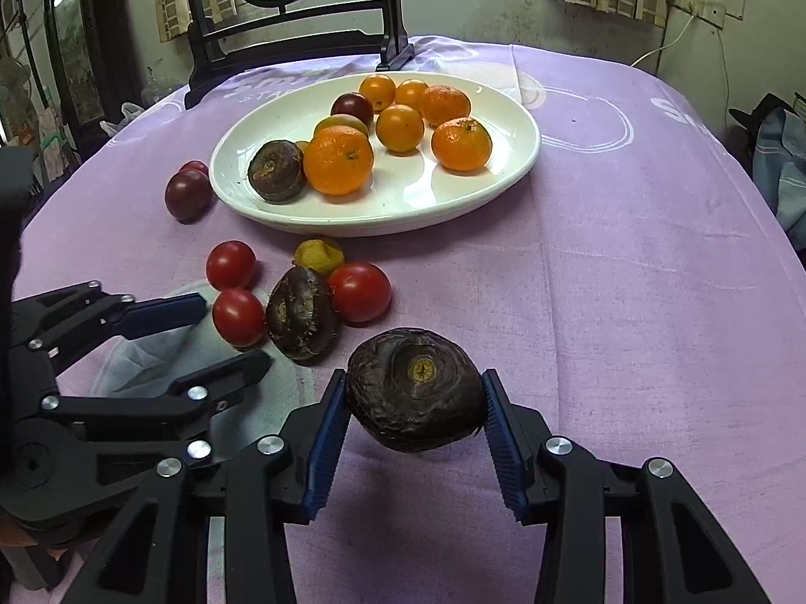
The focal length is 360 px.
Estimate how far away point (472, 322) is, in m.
0.17
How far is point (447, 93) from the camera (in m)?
0.27
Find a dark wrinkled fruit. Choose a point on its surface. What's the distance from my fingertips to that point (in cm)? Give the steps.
Where the fingertips would meet: pixel (419, 386), depth ≈ 12.9 cm
Dark wrinkled fruit: pixel (415, 398), depth ≈ 10.5 cm
Ahead = object depth − fingertip depth = 10.5 − 12.9 = -2.4 cm
Right of the fingertips ≈ -0.1 cm
Down from the fingertips ≈ -0.3 cm
Total distance = √(ahead² + right² + down²) = √((-2.4)² + (-0.1)² + (-0.3)²) = 2.4 cm
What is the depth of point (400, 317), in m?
0.18
